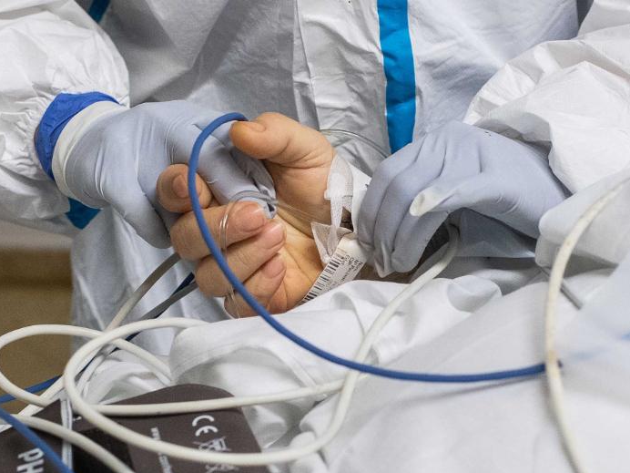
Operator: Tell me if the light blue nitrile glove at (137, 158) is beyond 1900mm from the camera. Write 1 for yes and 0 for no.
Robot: 0
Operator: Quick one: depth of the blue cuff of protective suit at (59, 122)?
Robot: Roughly 922mm
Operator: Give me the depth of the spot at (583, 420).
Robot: Roughly 572mm
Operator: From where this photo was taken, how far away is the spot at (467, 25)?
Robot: Roughly 918mm
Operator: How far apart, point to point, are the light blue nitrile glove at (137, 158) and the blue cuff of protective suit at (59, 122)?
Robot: Roughly 105mm
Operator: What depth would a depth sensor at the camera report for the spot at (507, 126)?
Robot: Roughly 822mm
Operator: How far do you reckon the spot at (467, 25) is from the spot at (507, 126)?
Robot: Roughly 134mm
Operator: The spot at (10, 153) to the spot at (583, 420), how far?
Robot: Roughly 560mm
